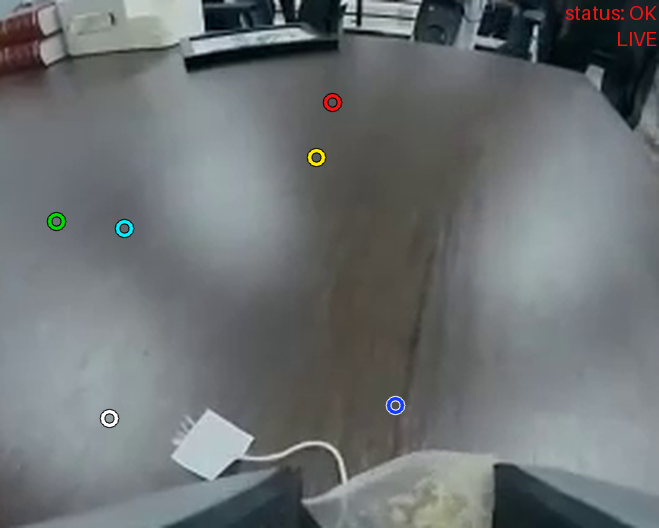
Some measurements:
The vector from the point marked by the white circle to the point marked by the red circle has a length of 302 mm.
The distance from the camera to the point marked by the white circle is 130 mm.
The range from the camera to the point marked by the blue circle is 127 mm.
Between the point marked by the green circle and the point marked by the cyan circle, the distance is 59 mm.
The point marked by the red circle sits 338 mm from the camera.
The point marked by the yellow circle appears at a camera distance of 261 mm.
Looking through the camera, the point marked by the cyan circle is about 214 mm away.
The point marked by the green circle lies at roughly 227 mm from the camera.
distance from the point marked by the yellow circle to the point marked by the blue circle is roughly 184 mm
